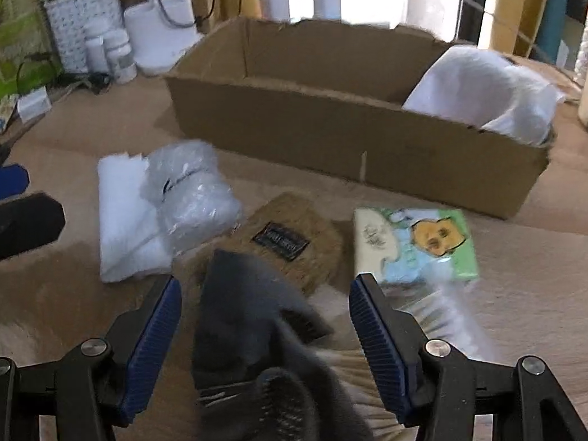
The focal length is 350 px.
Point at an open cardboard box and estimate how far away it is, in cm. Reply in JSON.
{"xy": [326, 136], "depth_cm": 20.7}
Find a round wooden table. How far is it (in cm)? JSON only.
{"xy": [551, 271], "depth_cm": 15.6}
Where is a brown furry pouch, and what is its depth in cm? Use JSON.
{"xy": [292, 243], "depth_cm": 16.2}
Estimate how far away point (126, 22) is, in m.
0.37
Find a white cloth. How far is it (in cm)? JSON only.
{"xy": [489, 91], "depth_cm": 18.2}
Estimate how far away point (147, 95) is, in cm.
34.7
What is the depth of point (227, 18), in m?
0.55
